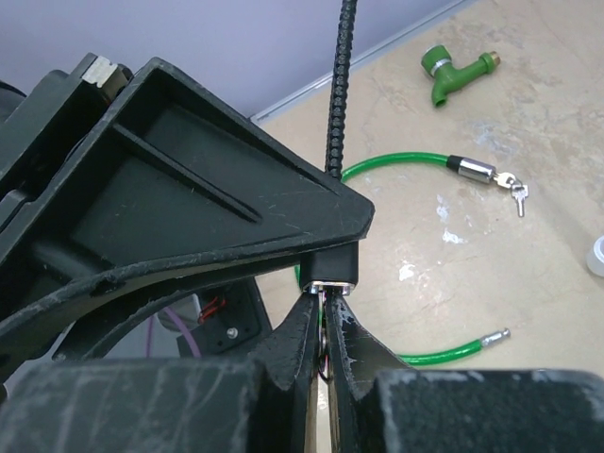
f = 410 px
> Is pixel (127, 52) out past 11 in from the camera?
yes
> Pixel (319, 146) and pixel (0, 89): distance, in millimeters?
491 mm
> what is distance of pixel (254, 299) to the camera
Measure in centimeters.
53.8 cm
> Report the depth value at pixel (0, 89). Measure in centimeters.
14.5 cm
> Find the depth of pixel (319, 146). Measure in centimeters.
61.3 cm
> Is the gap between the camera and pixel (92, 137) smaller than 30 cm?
yes
